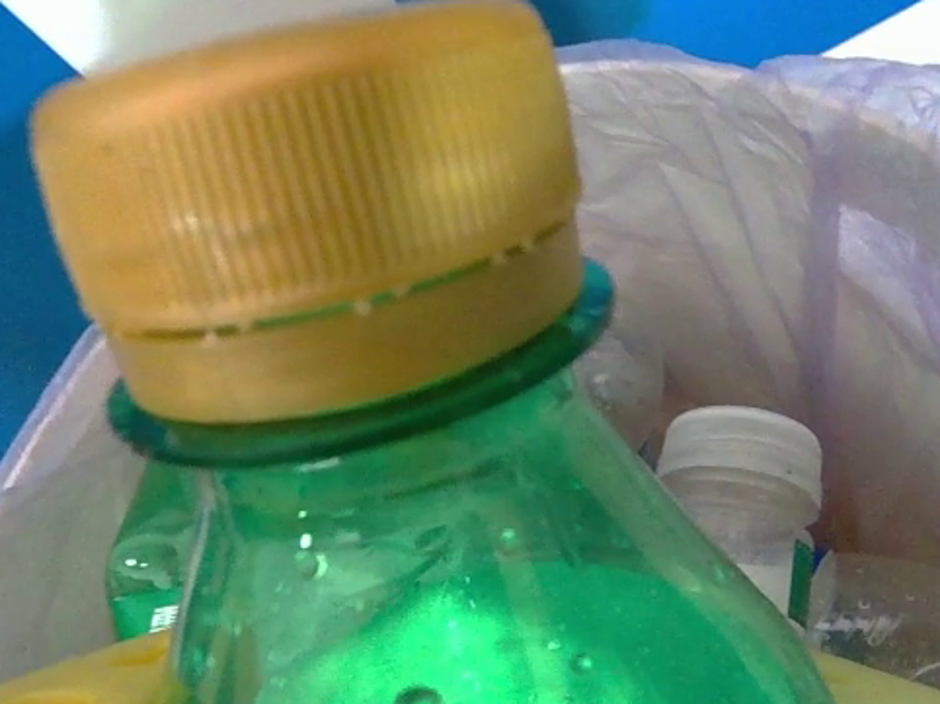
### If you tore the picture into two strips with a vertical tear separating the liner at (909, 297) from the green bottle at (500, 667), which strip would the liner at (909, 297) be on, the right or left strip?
right

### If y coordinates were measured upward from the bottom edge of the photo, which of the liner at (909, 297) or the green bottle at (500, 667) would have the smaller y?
the green bottle

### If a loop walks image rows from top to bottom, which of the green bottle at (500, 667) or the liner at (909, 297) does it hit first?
the liner

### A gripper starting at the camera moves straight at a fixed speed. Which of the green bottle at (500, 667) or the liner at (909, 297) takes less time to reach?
the green bottle

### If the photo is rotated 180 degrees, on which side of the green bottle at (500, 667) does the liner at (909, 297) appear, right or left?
left

